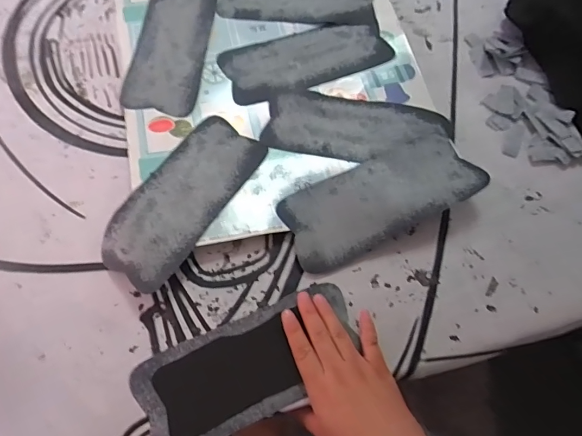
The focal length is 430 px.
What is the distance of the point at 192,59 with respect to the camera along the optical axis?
58.1 cm

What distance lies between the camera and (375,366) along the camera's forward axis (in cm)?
42.2

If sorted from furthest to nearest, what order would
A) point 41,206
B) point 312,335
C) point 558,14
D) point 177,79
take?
point 558,14 > point 177,79 > point 41,206 > point 312,335

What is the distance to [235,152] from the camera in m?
0.53

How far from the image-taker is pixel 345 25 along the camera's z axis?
62.4cm

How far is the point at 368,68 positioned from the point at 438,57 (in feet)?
0.33

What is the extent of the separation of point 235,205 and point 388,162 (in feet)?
0.63

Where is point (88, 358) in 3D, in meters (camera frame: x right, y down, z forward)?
(-0.208, 0.144, 0.429)

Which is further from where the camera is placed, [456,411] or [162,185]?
[456,411]

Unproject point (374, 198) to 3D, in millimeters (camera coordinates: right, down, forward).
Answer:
(97, -23, 501)

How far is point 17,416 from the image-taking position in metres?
0.40

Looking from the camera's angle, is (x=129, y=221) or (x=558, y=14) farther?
(x=558, y=14)

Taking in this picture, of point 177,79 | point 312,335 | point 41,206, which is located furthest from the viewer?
point 177,79

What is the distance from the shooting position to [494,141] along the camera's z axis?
1.854 feet

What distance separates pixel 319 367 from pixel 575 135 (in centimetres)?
44.4

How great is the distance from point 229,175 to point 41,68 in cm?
31.5

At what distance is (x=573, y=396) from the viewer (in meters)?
1.16

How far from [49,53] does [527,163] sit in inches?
25.65

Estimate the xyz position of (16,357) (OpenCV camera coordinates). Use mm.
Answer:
(-280, 142, 423)

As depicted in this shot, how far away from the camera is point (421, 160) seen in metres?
0.52

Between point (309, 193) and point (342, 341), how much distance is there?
0.564 ft

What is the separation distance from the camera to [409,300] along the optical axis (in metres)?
0.48
